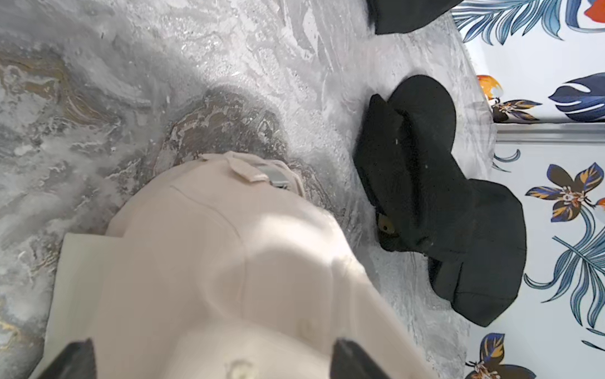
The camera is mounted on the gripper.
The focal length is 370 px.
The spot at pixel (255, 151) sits 27.7 centimeters from the camera.
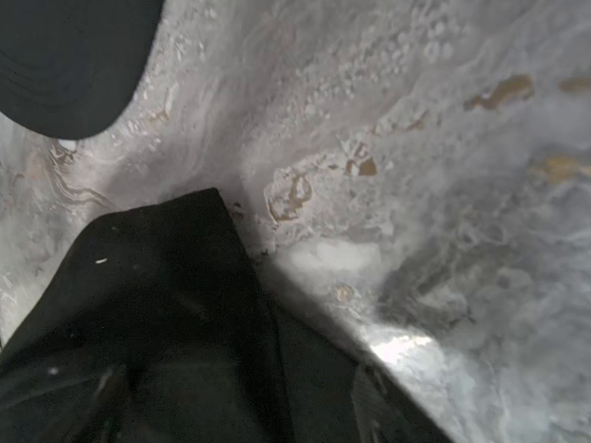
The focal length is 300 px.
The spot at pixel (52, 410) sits 8.7 centimeters from the camera.
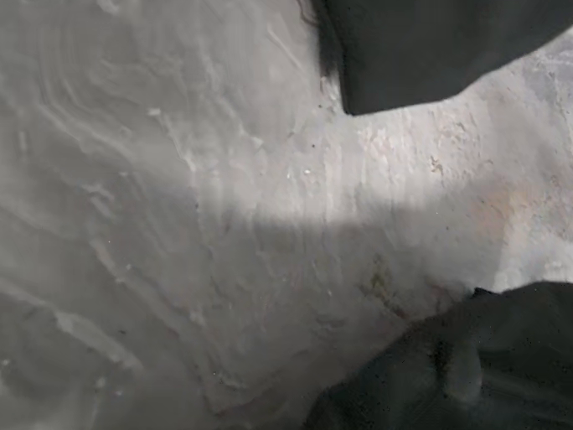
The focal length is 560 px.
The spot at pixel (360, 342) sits 18.6 centimeters from the camera.
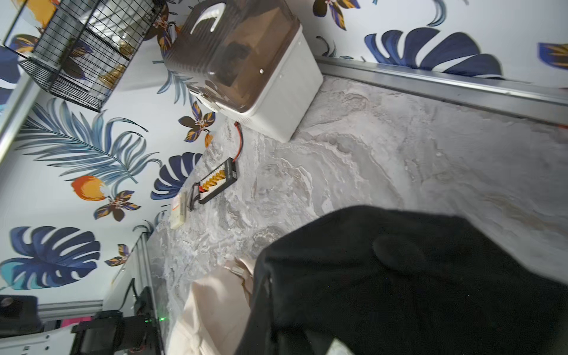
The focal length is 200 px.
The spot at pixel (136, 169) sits 61.9 centimeters from the camera.
